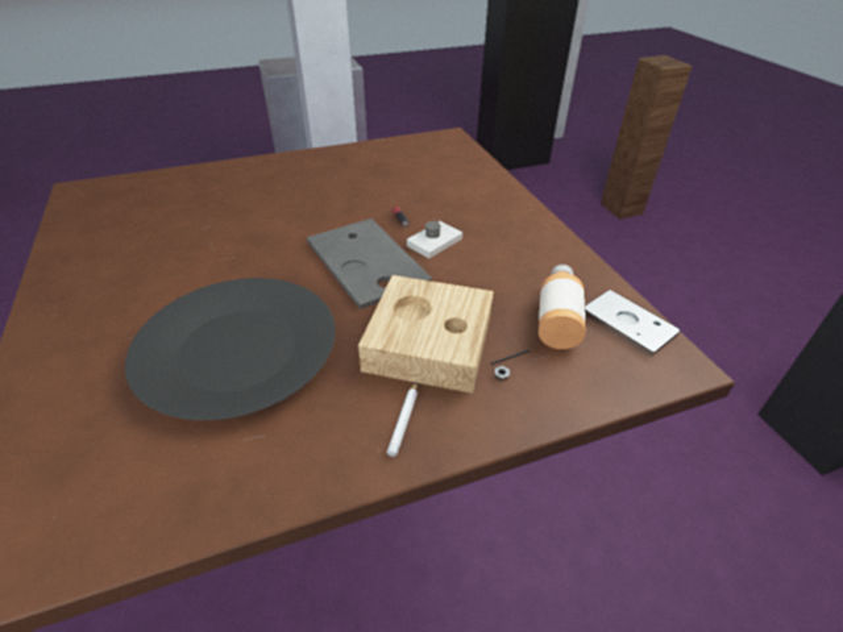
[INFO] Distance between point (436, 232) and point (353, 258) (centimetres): 13.9 cm
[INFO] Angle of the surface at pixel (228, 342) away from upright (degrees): 90°
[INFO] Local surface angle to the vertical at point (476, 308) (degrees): 90°
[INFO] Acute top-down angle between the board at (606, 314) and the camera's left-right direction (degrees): 50°
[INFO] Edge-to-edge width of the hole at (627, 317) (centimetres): 3.0 cm
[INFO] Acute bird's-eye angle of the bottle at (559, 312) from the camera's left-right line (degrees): 78°
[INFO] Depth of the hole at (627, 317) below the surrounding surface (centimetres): 0.8 cm
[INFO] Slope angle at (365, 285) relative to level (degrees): 0°
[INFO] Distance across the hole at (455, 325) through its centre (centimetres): 2.9 cm
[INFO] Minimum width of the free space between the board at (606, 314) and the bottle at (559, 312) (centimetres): 0.9 cm
